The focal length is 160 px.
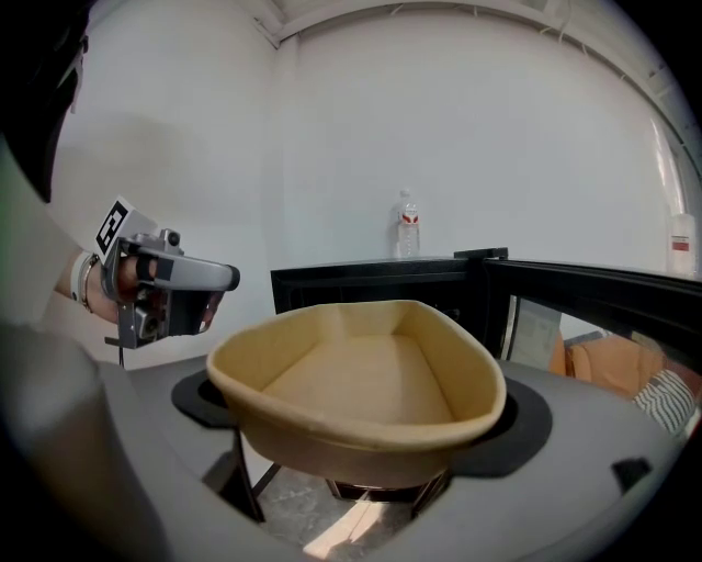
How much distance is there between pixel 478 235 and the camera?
49.9 cm

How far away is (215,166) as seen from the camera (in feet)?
1.445

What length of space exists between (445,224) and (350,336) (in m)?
0.544

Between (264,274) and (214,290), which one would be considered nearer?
(214,290)

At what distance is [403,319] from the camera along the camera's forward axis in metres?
0.168

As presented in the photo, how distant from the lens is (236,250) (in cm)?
55.8

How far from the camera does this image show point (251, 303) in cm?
61.9

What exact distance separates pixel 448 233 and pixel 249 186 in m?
0.822

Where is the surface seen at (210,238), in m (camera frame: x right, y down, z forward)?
(-0.478, -0.126, 0.455)

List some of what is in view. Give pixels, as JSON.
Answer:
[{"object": "container", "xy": [357, 378]}]

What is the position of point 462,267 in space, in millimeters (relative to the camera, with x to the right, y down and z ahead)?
(173, -14, 230)

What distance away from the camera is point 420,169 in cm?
51.7

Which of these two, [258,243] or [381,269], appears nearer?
[381,269]

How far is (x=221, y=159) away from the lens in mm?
455

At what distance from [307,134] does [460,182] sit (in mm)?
661

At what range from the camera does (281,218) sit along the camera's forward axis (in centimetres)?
66.2

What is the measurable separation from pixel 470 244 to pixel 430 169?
305 mm

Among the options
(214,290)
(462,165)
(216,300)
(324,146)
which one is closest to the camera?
(214,290)
